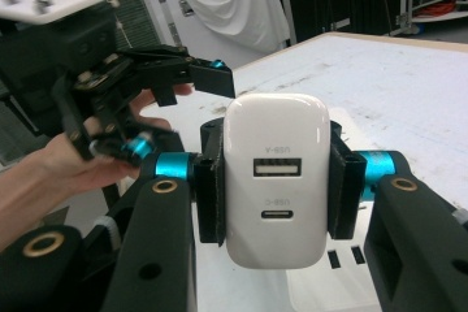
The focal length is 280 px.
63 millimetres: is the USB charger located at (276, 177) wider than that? No.
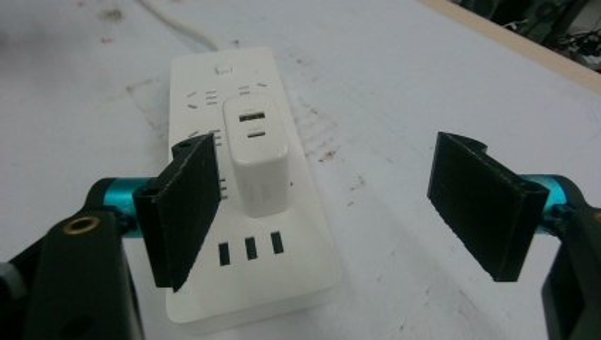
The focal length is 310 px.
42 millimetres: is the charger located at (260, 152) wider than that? No.
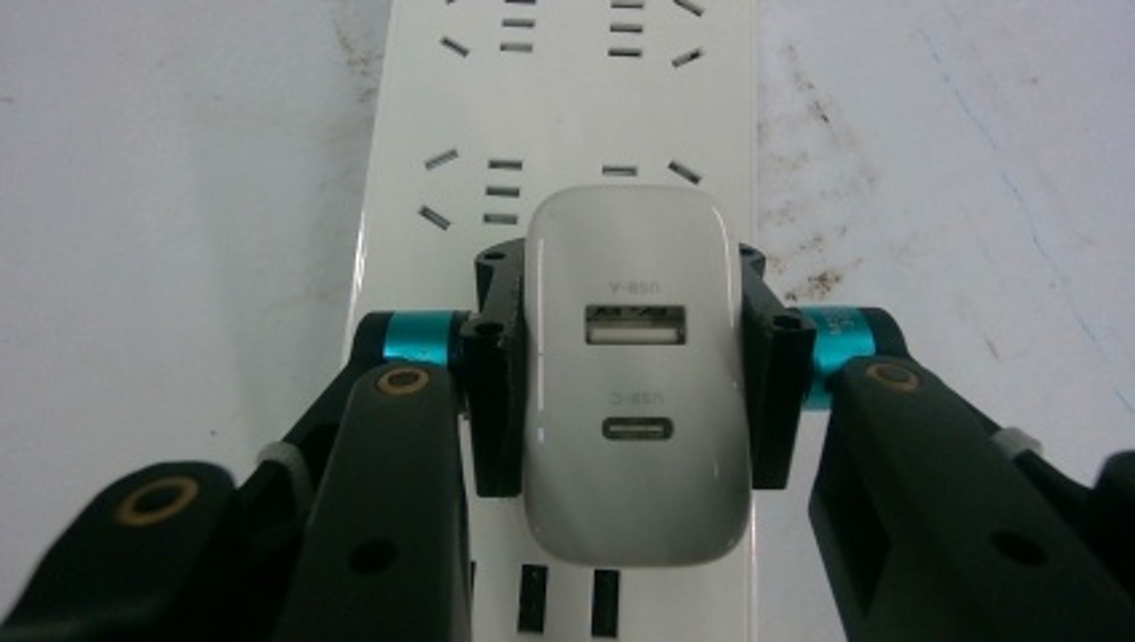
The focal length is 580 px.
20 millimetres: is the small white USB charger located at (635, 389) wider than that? Yes.
